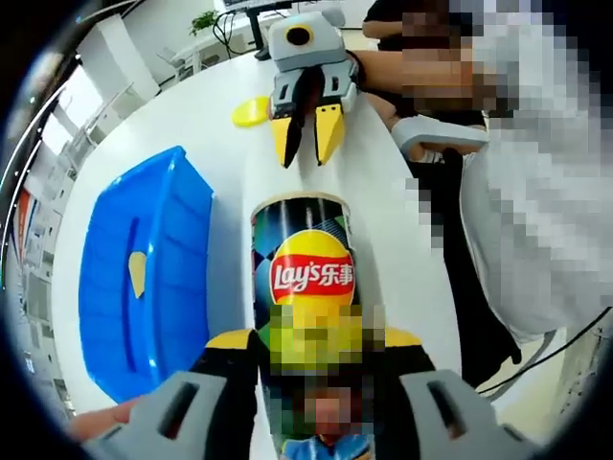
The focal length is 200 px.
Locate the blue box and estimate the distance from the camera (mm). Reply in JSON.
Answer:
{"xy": [163, 221], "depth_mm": 111}

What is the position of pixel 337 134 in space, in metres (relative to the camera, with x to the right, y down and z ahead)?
(0.020, -0.083, 0.154)

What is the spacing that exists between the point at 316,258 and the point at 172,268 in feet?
0.34

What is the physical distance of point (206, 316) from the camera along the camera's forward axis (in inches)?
5.95

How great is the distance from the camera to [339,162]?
0.640ft

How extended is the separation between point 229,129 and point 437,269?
301mm

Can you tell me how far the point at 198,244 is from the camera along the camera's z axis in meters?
0.16

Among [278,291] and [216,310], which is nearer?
[278,291]

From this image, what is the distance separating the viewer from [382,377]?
0.207 ft

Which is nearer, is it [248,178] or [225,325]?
[225,325]

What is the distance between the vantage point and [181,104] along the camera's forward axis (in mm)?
321

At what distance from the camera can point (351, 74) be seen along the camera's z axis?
0.513ft

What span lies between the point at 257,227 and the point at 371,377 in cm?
10.0

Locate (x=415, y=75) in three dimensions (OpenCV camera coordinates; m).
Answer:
(0.151, -0.236, 0.200)

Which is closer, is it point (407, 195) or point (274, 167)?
point (407, 195)

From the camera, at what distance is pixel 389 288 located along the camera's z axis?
147 mm

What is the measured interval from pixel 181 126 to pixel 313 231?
1.161 ft

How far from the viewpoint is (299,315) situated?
8.8 centimetres
